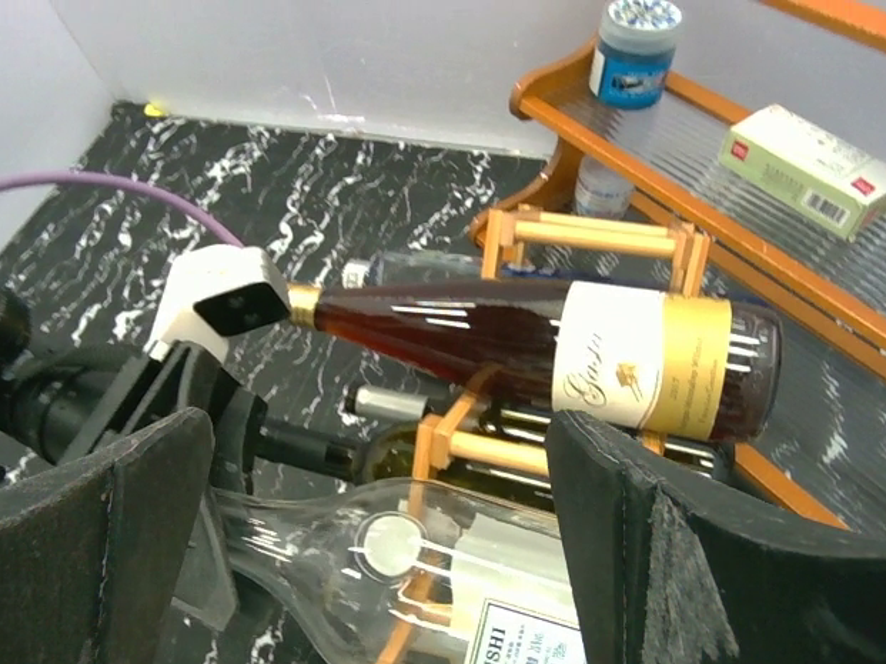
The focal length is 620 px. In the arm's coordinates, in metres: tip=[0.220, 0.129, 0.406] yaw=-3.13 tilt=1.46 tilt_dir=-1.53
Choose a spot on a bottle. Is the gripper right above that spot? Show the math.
Bottle: pixel (648, 357)
Spot straight below the gripper: (496, 650)
Gap right in the image ≈ 0.100 m
Gap up in the image ≈ 0.097 m
Image right, in the arm's axes = (cos(yaw), sin(yaw)) = (cos(-3.13), sin(-3.13)) = (-1.000, -0.012)
Image up, in the arm's axes = (-sin(yaw), cos(yaw)) = (0.012, -1.000)
Move = gap right × image right + gap up × image up = 0.100 × (-1.000, -0.012) + 0.097 × (0.012, -1.000) = (-0.099, -0.098) m
Target = tip + move = (0.220, 0.129) + (-0.099, -0.098) = (0.121, 0.031) m
Length of the move = √((-0.099)² + (-0.098)²) = 0.139 m
Lined up (within 0.02 m)? 0.139 ≥ 0.02, so no
